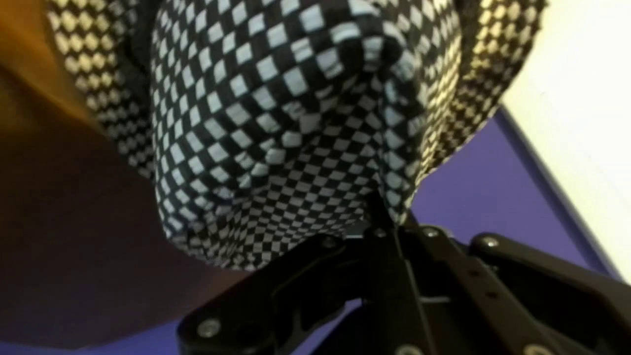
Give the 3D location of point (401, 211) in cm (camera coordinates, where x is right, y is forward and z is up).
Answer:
(2.8, 12.4, -1.1)

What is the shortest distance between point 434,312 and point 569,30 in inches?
19.73

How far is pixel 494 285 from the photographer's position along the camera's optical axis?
9.2 centimetres

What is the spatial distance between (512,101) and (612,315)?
1.473 ft

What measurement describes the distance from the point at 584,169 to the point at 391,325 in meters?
0.457

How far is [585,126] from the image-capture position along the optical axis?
16.71 inches

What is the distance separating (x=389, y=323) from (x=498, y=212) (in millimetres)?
409

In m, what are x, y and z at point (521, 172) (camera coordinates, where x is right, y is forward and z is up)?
(0.250, 0.447, 0.010)

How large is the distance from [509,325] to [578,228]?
16.52 inches

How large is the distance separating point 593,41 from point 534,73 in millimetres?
67

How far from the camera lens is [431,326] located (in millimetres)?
86

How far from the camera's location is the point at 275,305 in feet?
0.310

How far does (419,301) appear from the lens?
0.286 ft

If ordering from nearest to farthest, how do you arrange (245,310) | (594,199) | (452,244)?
(245,310), (452,244), (594,199)

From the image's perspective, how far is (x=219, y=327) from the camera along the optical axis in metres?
0.085

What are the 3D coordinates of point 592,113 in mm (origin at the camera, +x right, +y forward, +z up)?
(318, 421, 78)

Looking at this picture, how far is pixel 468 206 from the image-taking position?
1.460 ft

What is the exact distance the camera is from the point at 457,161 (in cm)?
47.6

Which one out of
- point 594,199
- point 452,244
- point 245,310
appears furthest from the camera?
point 594,199

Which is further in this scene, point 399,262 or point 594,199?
point 594,199

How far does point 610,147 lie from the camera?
0.408 m

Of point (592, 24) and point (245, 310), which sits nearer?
point (245, 310)

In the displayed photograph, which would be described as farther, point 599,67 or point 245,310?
point 599,67
